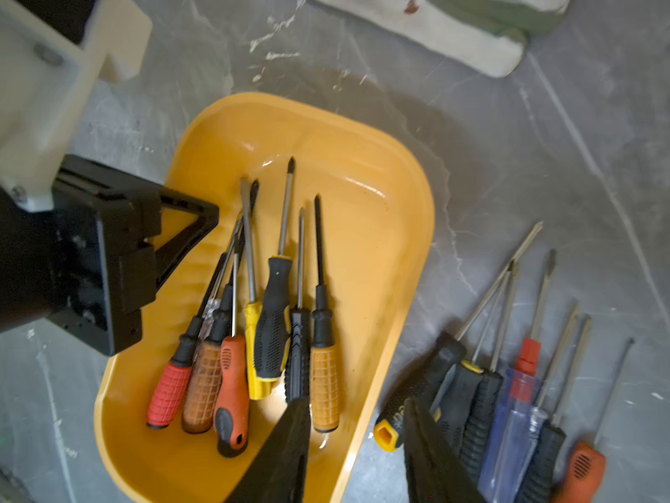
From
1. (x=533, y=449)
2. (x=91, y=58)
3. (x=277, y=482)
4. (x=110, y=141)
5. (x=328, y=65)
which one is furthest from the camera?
(x=110, y=141)

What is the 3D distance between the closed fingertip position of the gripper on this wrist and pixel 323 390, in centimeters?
11.0

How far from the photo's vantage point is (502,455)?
17.9 centimetres

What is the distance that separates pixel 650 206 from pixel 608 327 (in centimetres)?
8.2

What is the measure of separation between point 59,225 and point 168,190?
6.4cm

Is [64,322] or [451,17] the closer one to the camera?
[64,322]

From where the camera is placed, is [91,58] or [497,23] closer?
[91,58]

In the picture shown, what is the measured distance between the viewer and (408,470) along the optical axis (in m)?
0.08

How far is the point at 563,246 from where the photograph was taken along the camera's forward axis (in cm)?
19.2

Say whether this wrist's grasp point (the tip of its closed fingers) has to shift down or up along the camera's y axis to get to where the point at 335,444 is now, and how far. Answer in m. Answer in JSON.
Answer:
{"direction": "down", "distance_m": 0.081}

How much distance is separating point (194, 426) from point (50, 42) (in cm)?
21.8

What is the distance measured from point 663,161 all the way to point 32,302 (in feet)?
1.18

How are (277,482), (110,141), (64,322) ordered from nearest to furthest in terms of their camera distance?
(277,482) → (64,322) → (110,141)

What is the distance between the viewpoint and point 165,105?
257mm

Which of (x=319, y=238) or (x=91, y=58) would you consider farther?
(x=319, y=238)

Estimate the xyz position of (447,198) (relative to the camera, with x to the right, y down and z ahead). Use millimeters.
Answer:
(84, -37, 208)

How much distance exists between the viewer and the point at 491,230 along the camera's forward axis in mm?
201

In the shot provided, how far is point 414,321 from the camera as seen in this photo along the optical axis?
21.1cm

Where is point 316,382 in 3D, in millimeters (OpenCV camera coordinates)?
(-12, 86, 199)

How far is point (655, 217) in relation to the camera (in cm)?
18.1

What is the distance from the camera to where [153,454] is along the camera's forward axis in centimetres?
19.7

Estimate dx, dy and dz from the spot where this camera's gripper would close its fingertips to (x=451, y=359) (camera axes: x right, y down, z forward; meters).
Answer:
(0.075, 0.018, 0.093)

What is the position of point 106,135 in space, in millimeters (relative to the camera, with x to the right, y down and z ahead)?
(-210, -100, 268)

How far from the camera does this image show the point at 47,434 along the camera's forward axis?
0.906 ft

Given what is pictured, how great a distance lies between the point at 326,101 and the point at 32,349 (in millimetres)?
350

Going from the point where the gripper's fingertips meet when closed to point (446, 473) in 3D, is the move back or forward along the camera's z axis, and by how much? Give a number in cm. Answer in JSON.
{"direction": "back", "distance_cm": 3.3}

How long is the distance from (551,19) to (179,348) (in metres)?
0.34
